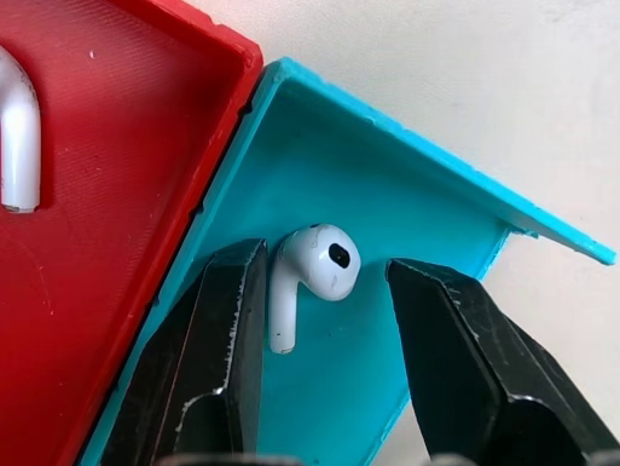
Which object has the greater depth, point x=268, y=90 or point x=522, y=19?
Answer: point x=522, y=19
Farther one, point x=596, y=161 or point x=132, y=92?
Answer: point x=596, y=161
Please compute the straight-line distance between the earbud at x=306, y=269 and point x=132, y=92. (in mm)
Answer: 46
